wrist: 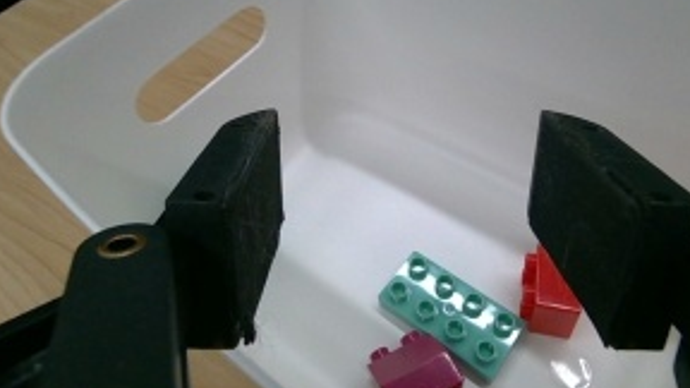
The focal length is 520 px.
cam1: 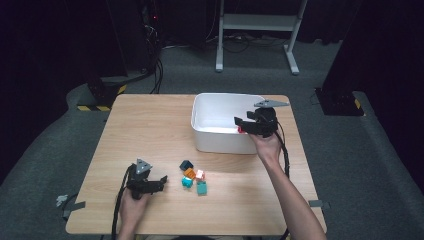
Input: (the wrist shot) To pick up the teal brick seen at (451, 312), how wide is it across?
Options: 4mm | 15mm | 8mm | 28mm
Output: 28mm
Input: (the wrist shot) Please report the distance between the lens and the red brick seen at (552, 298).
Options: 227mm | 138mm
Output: 227mm
